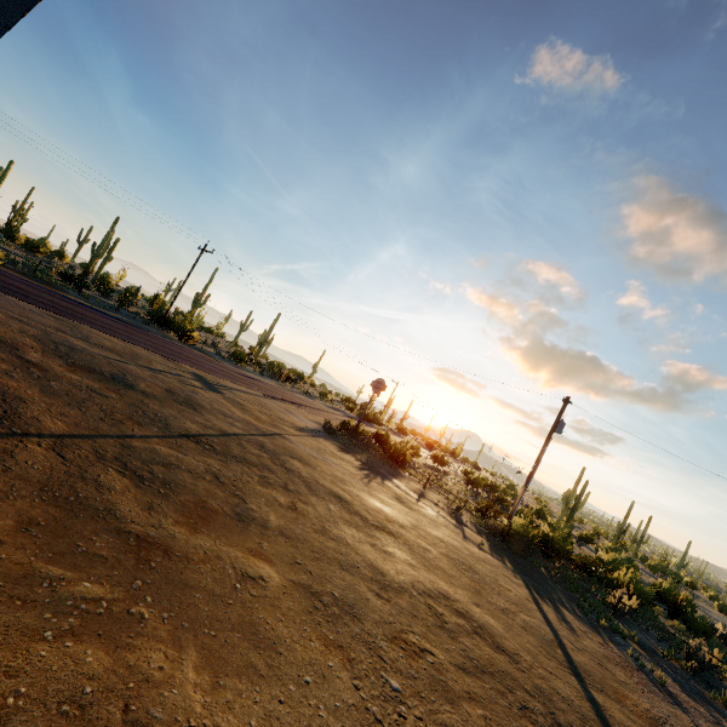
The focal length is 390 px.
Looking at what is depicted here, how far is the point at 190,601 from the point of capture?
464cm

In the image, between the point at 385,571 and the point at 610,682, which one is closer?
the point at 385,571

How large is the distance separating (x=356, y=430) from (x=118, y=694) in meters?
23.3

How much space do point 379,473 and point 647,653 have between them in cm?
1193

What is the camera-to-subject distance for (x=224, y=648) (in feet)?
13.9

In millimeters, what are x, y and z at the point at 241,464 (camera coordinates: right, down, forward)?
(-3287, 2745, 10320)

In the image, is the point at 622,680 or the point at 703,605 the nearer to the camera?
the point at 622,680

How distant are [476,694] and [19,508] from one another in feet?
22.5

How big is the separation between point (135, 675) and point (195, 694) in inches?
22.8

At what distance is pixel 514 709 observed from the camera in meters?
5.93

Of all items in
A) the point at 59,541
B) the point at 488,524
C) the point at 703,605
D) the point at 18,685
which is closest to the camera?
the point at 18,685

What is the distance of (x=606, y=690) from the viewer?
27.9 ft

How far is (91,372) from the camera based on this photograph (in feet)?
36.6

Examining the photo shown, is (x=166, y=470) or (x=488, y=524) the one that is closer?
(x=166, y=470)

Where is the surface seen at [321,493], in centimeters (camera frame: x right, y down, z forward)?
(-124, 385, 1129)

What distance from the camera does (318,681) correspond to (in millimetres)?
4452

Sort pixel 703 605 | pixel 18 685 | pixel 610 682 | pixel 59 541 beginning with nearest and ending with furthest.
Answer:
pixel 18 685 → pixel 59 541 → pixel 610 682 → pixel 703 605

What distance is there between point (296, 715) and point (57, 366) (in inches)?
409

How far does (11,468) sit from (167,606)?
309cm

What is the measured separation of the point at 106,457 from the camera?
6983mm

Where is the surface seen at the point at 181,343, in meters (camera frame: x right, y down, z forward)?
(-14.51, -1.52, 30.56)

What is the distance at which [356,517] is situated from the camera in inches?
429

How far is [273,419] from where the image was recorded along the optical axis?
18.5 meters
